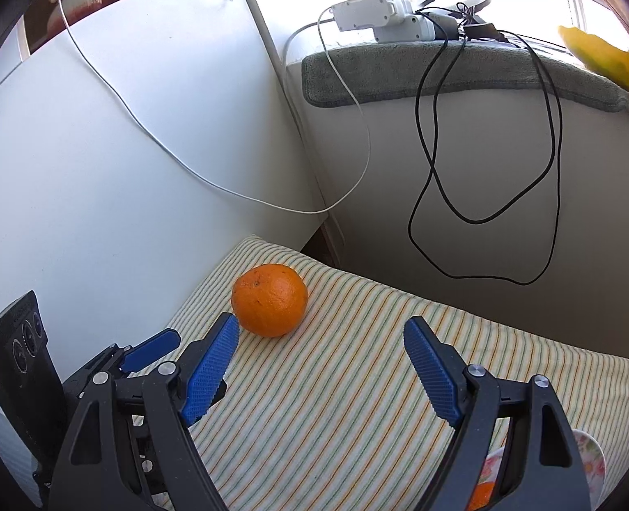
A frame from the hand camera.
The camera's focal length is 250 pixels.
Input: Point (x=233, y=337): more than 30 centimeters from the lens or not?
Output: No.
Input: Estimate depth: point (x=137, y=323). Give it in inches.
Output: Depth: 9.9 inches.
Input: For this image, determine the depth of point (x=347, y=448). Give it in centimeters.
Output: Close to 14.8 centimeters.
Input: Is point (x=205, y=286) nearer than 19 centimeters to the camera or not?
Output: No.
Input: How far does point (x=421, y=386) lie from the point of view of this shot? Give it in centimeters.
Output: That's 16.3 centimeters.
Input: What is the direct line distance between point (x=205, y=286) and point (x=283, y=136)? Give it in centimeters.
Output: The distance is about 25.1 centimeters.
